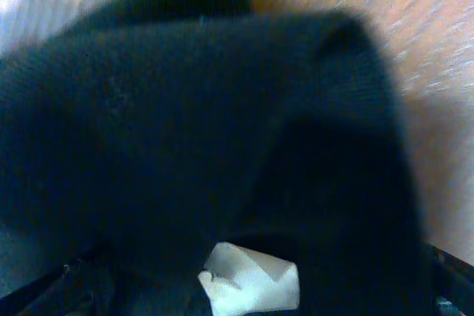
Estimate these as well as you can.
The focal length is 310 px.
Prompt: What's the forward offset of the black garment @ 174,136 from the fingertips along the tool axis (cm)? No need to be exact. Number only.
Response: 1

Prompt: Which way to the black garment @ 174,136 from the tool tip, left or right?
Response: left

